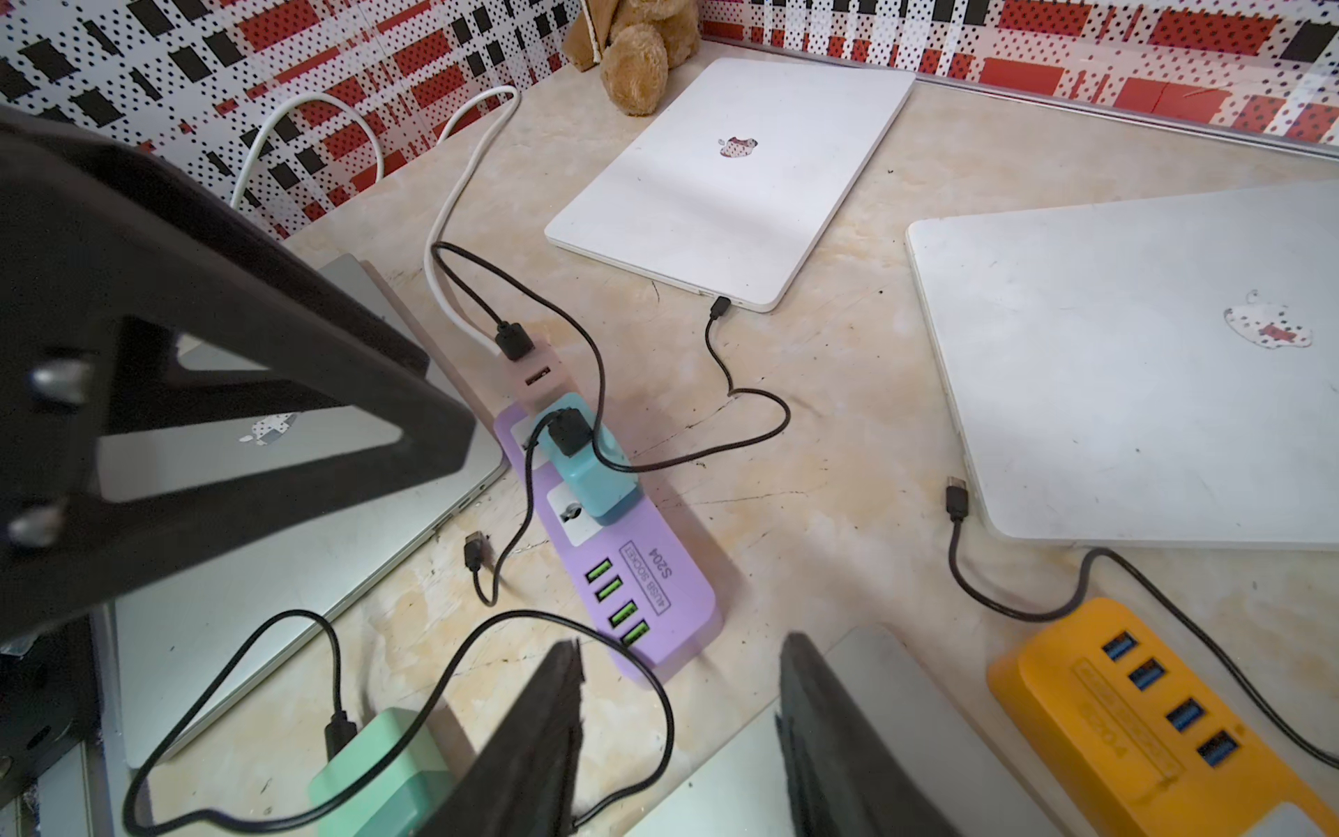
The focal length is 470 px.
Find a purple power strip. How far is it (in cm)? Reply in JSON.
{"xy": [667, 588], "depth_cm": 20.2}
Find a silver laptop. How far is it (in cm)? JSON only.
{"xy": [202, 623], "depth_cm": 25.6}
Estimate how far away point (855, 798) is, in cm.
6.3
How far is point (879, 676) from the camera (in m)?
0.187
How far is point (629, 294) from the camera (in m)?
0.355
